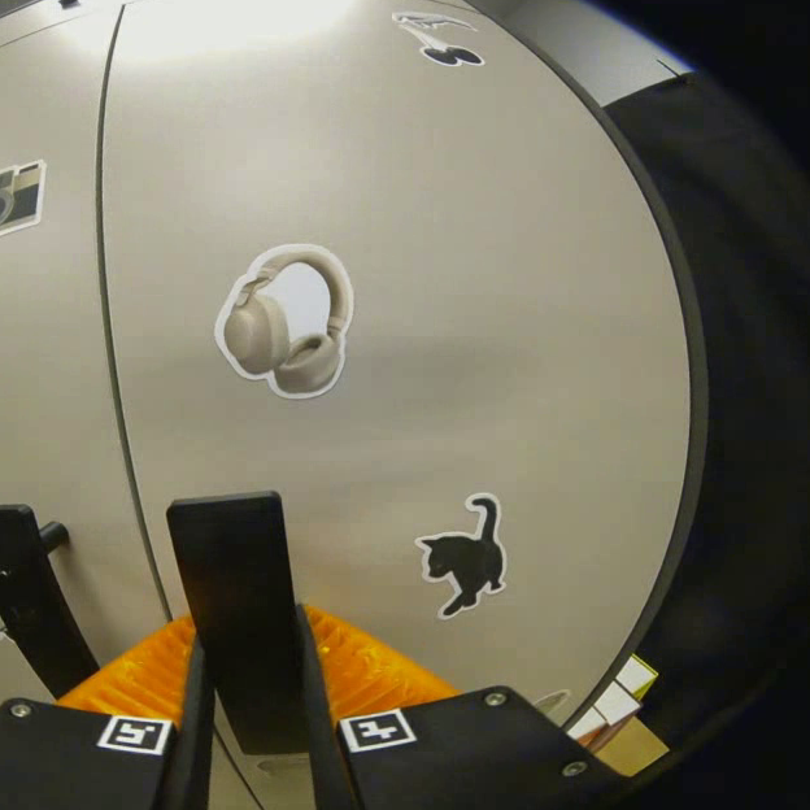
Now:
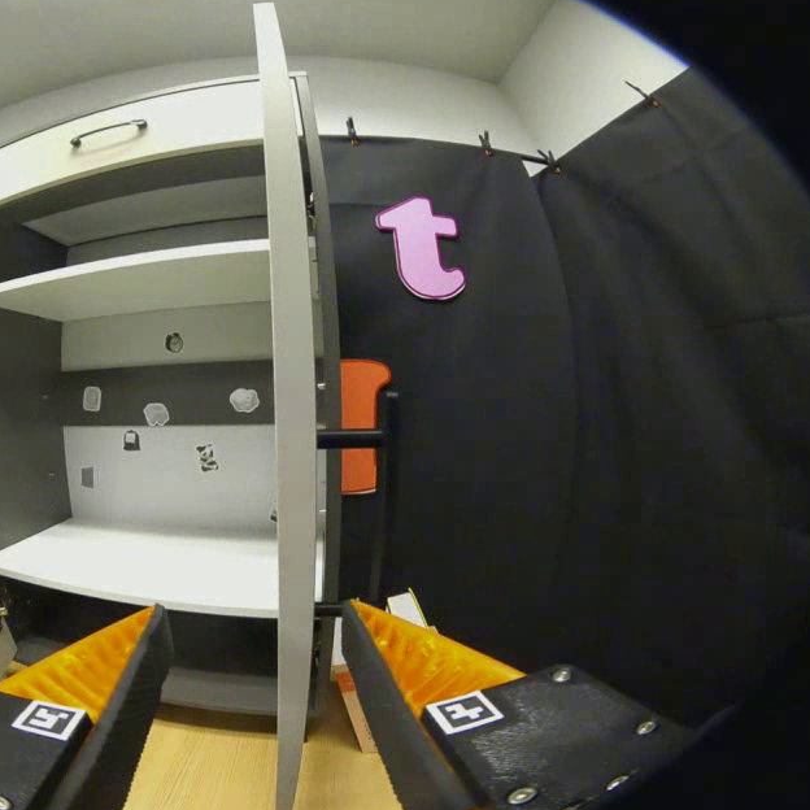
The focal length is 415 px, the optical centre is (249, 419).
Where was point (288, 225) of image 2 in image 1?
moved
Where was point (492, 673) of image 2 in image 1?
on the gripper
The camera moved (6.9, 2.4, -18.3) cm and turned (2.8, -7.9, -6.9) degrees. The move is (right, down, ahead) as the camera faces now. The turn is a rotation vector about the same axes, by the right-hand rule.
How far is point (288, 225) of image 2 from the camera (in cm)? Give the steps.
In image 1: it moved, so can't triangulate
Depth ≈ 14.4 cm
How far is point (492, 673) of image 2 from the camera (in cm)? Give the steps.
In image 1: it moves with the camera, so can't triangulate
Depth ≈ 7.5 cm
